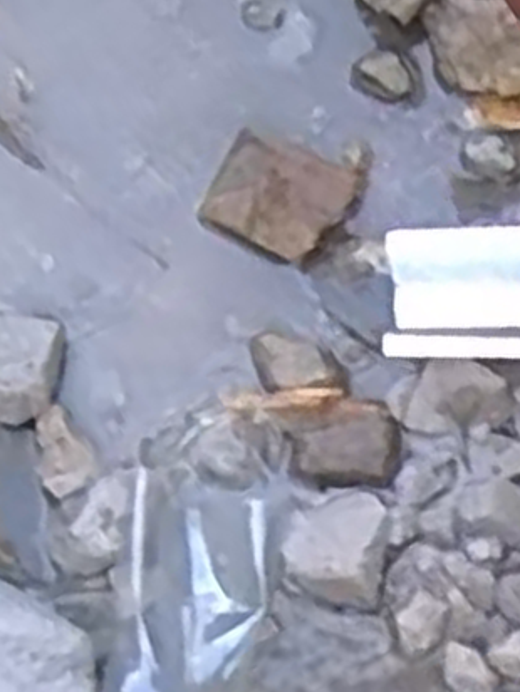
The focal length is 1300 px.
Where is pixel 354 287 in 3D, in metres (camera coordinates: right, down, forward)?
(0.041, -0.026, 0.566)

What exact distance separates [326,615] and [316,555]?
2.8cm

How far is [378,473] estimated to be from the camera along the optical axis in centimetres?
55.0

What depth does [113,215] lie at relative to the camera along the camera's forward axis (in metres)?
0.591

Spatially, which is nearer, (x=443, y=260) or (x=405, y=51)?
(x=443, y=260)

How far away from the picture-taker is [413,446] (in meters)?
0.555

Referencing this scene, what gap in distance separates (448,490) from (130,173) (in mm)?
201

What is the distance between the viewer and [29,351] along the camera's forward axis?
567 millimetres

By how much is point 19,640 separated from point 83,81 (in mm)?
251

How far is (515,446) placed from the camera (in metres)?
0.551

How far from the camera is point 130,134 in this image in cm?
59.2

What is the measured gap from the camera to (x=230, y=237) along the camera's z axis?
1.894 ft

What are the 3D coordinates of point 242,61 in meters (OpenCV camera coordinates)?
(-0.008, -0.130, 0.592)

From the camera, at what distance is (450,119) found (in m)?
0.576

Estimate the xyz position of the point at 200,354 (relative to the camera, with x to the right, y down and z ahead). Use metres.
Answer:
(-0.026, 0.004, 0.581)

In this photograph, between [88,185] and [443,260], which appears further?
[88,185]

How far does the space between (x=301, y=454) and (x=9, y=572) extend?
0.137 metres

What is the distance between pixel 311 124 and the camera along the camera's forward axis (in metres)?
0.587

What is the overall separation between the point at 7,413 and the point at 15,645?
0.335 ft

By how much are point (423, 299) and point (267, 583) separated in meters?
0.138
